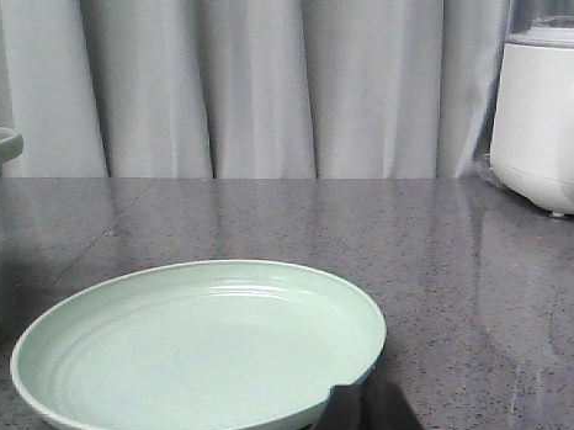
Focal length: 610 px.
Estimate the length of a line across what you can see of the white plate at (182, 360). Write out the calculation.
Actual size ~ 18.2 cm
Edge pixels: (13, 382), (385, 334)
Apparent size = sqrt((385 - 13)**2 + (382 - 334)**2) = 375 px
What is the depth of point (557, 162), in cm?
59.1
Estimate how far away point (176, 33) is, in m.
0.690
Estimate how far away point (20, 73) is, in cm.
69.6
